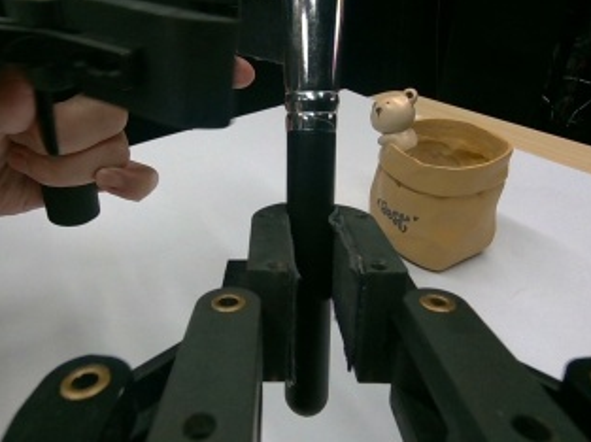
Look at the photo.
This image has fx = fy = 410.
Query: I need the width of the small tan sack-shaped holder at (x=439, y=182). (in centimetres) No need to be exact. Number only.
Result: 7
Query: Give me the depth of the small tan sack-shaped holder at (x=439, y=182). (in centimetres) No need to be exact. Number only.
Result: 23
